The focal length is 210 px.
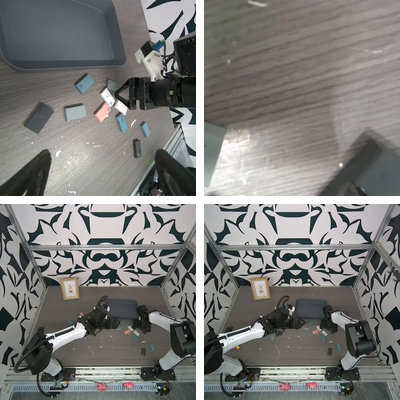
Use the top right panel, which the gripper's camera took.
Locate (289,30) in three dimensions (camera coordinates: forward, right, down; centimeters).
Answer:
(8.1, -0.6, -2.5)

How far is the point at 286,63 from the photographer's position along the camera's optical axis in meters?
0.09

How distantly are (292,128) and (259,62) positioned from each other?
3.3 centimetres

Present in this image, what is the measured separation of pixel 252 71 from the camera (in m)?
0.09

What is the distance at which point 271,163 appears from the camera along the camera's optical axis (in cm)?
10.4

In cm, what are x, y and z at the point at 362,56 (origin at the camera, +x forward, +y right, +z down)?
(9.1, 2.4, -1.6)

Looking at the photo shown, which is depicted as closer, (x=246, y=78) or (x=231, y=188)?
(x=246, y=78)

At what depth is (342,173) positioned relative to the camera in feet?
0.36

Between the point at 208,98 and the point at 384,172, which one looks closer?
the point at 208,98

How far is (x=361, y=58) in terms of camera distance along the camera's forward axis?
9.1cm

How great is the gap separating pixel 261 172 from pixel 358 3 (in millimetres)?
82

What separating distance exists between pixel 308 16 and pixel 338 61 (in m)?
0.02

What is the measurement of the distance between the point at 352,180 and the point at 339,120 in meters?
0.03

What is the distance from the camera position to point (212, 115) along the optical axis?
0.294ft

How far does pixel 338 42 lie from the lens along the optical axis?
0.09 m

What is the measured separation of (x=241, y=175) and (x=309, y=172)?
3.3 centimetres

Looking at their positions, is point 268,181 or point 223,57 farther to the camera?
point 268,181

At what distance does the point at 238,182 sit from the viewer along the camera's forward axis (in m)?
0.11

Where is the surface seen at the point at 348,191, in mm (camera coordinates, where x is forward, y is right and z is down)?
(95, 18, 35)

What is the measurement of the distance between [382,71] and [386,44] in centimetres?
1.1

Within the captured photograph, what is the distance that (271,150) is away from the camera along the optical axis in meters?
0.10
